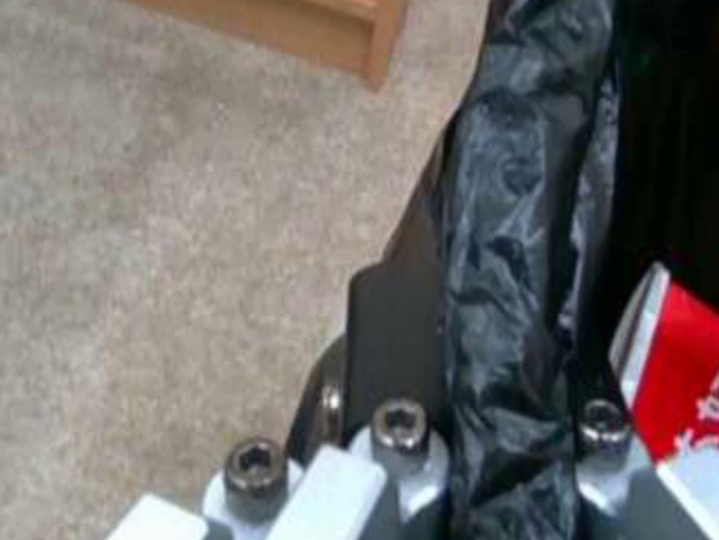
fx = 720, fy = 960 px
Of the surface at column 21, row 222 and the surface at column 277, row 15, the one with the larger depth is the surface at column 277, row 15.
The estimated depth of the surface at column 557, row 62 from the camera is 11.3 centimetres.
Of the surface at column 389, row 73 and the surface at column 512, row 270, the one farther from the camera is the surface at column 389, row 73.
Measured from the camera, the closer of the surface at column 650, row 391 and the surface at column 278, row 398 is the surface at column 650, row 391.
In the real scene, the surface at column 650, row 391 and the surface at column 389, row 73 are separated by 50.6 centimetres, point to point.
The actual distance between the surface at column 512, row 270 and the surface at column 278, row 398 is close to 39.9 centimetres.
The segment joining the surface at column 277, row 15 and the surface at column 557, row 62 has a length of 60.5 centimetres.
